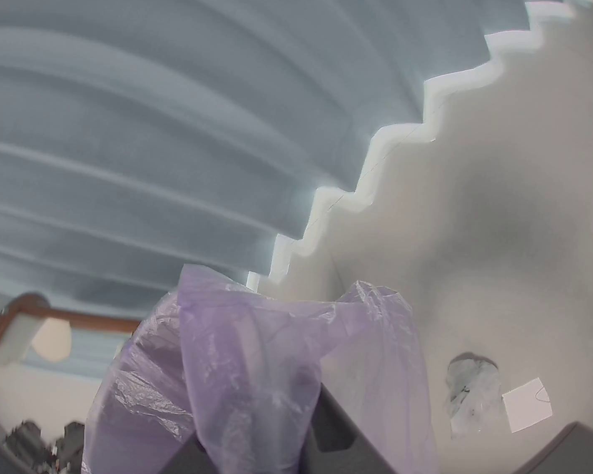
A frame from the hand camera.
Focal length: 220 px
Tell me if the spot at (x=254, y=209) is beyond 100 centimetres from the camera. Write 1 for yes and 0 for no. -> 0
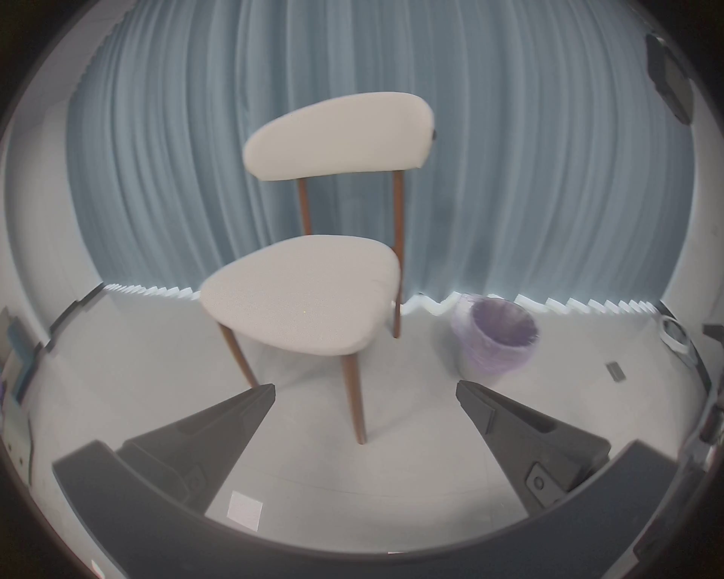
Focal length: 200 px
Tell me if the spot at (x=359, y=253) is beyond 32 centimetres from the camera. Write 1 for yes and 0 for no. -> 1
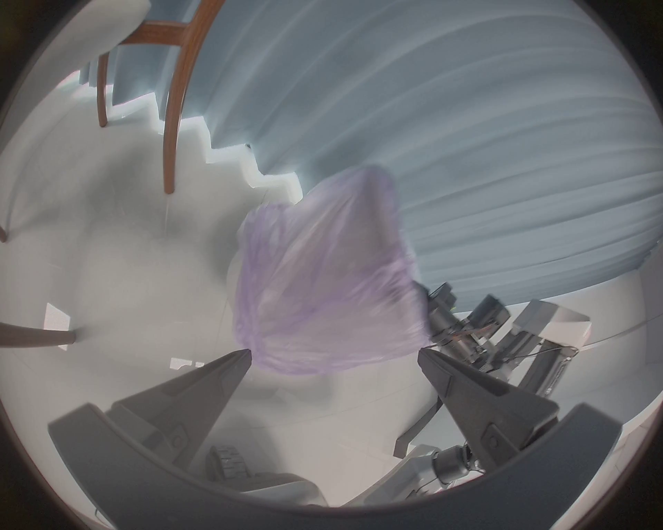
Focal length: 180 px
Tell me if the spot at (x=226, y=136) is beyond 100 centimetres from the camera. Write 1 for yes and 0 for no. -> 0
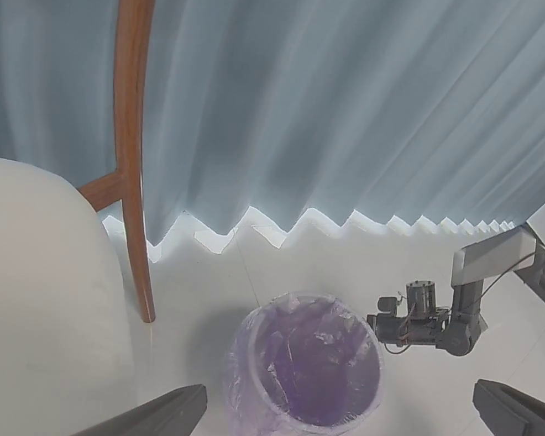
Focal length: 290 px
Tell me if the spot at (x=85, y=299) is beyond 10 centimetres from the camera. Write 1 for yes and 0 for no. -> 1
